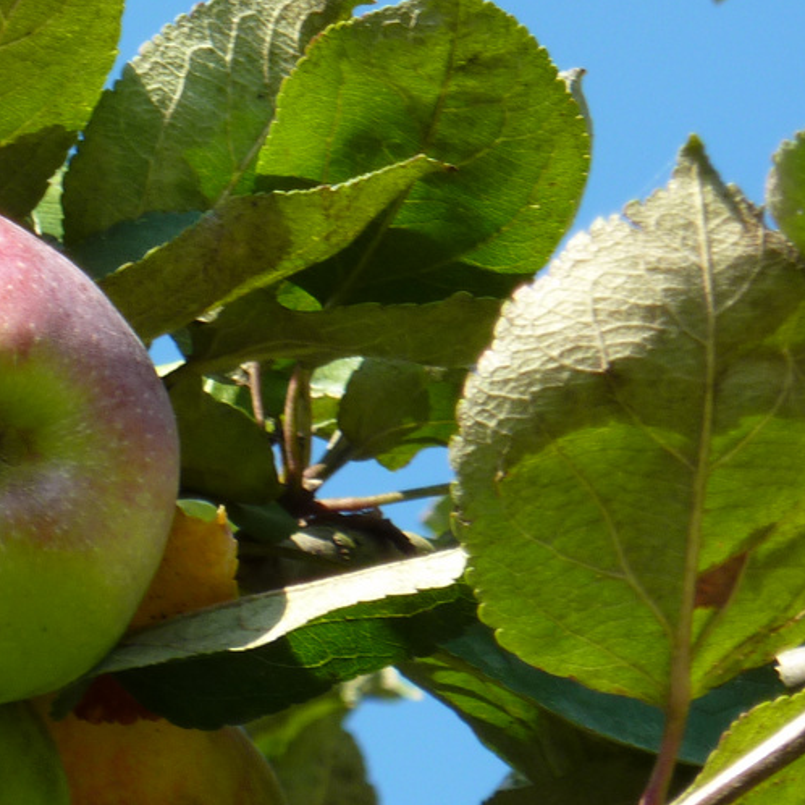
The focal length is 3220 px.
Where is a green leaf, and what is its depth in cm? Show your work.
Position in the image: (660, 448)
Endpoints: (618, 689), (702, 149)
Span in pixels = sqrt((702 - 618)^2 + (689 - 149)^2) = 546 px
Real span ≈ 7.1 cm
Depth = focal length * real span / span in pixels = 3220 * 7.1 / 546 = 41.9 cm
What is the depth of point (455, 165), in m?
0.501
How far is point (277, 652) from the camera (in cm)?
47.2
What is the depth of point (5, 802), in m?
0.479
